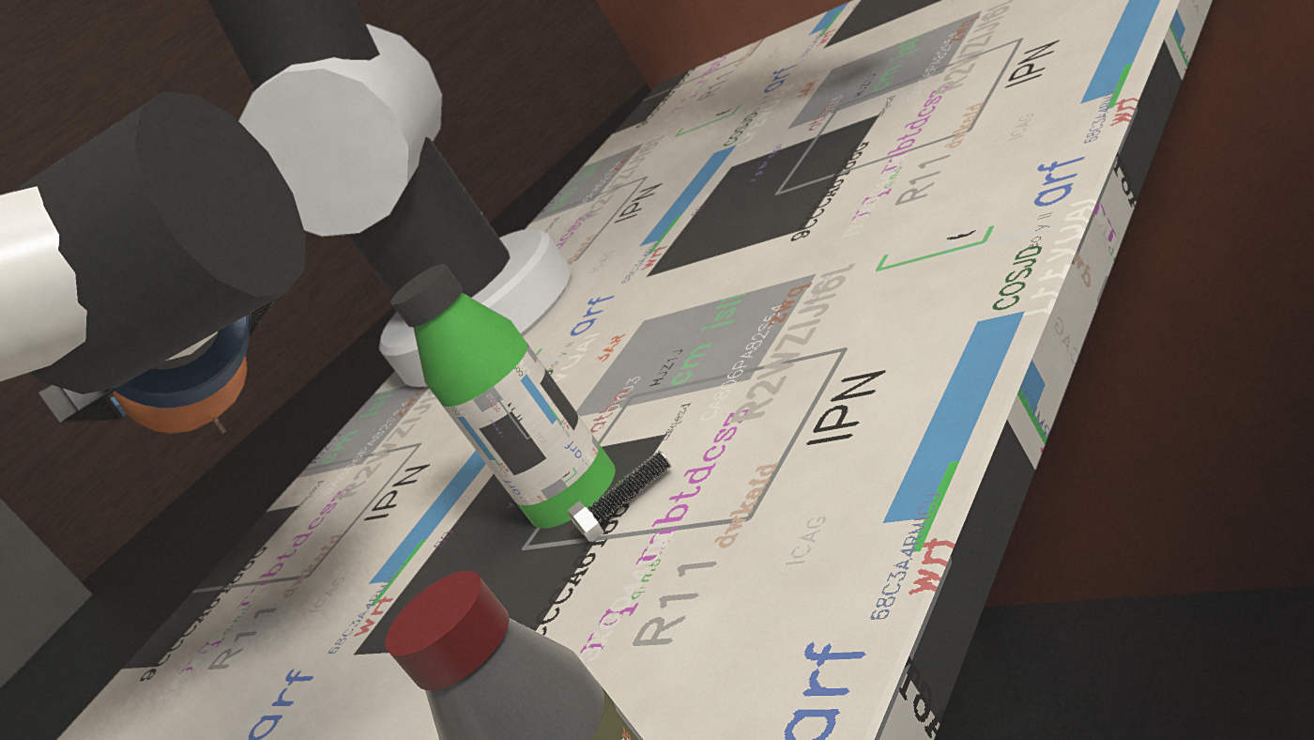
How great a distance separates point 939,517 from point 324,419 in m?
3.22

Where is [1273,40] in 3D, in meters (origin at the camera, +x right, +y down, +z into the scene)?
(0.457, -0.244, 0.990)

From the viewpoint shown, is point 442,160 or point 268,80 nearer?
point 268,80

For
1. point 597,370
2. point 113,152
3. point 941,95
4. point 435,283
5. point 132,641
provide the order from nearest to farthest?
1. point 113,152
2. point 435,283
3. point 597,370
4. point 941,95
5. point 132,641

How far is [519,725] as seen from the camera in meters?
0.34

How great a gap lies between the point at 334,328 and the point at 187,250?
361.0cm

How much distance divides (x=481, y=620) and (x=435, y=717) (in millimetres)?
33

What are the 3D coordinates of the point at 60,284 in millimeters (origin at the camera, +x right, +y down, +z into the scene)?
(-210, -30, 470)

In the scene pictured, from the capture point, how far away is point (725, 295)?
29.43 inches

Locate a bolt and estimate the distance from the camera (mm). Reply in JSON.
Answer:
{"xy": [617, 496], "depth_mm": 599}

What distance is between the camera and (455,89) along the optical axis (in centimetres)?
423.8

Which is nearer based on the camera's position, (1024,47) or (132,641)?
(1024,47)

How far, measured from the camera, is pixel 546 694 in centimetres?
34.5

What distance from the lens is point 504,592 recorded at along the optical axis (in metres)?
0.60

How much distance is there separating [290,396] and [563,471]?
343.4cm

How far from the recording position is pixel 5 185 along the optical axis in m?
3.44

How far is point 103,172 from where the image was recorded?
0.46 meters

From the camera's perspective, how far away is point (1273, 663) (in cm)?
124.5
